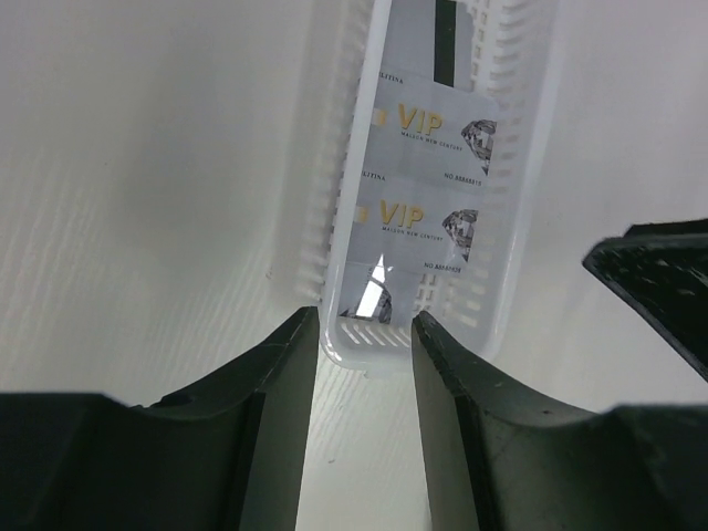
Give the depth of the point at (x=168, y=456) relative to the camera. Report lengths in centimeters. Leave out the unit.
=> 4.8
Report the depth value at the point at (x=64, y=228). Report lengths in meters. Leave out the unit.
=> 0.190
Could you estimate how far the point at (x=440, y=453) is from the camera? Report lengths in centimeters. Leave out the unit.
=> 9.4
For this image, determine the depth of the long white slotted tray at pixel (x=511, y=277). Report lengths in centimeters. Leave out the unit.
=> 28.2
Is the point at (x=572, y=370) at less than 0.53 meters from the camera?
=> yes
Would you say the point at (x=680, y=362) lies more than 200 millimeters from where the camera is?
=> yes
